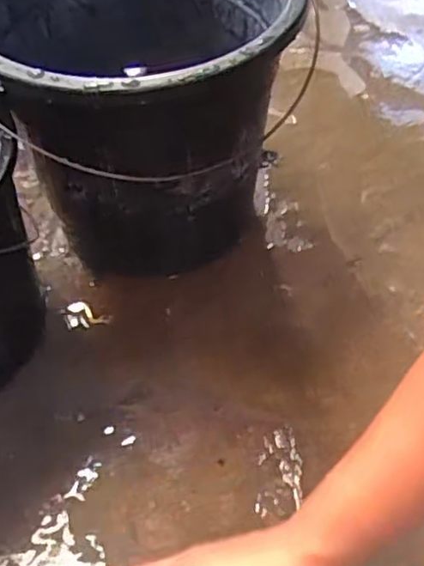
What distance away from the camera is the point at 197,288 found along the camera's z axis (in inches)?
26.56

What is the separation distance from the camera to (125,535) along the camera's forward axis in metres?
0.534

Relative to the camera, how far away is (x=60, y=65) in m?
0.686

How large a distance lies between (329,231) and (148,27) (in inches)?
11.78

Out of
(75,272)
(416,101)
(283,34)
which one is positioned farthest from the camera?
(416,101)

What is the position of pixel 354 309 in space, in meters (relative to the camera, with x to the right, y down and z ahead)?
(0.147, 0.027, 0.667)

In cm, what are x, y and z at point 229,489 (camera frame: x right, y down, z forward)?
(1.5, 17.5, 55.8)

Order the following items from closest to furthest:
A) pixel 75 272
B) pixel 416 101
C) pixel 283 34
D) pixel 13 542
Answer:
pixel 283 34 → pixel 13 542 → pixel 75 272 → pixel 416 101

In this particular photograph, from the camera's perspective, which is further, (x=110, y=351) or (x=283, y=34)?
(x=110, y=351)

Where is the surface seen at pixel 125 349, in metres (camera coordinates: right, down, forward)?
(-0.084, 0.064, 0.637)

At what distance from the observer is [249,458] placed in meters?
0.574

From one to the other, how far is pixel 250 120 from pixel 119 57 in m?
0.222

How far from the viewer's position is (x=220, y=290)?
2.198 ft

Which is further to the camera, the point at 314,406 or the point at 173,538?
the point at 314,406

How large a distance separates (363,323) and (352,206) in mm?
163

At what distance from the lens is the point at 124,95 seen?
0.447 meters

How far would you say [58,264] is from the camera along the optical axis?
70.9 cm

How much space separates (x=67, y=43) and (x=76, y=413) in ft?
1.262

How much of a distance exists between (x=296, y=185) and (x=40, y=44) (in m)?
0.327

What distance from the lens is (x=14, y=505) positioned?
21.89 inches

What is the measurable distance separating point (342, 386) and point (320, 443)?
6.1 cm

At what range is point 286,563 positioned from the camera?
0.392 metres

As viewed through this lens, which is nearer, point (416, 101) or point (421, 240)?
point (421, 240)
